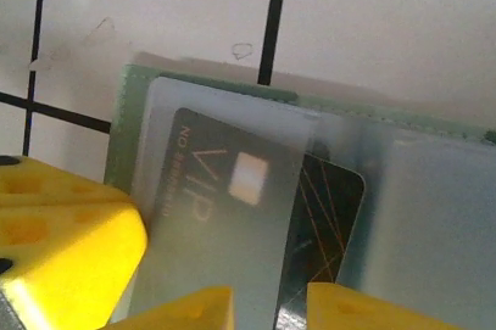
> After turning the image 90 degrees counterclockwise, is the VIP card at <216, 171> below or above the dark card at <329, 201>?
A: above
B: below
B
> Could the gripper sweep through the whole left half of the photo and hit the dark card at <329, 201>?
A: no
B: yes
A
